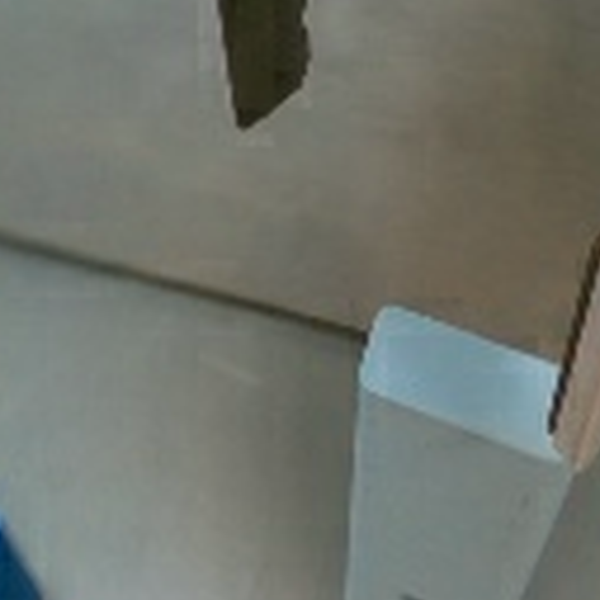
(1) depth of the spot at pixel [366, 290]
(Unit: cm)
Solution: 34.6
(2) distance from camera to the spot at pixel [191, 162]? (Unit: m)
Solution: 0.358
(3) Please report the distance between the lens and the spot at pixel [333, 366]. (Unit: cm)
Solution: 34.9
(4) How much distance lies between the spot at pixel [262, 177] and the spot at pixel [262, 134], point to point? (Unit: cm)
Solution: 1.5
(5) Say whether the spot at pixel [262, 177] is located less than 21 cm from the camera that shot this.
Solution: No
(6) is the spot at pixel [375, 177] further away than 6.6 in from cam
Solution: Yes
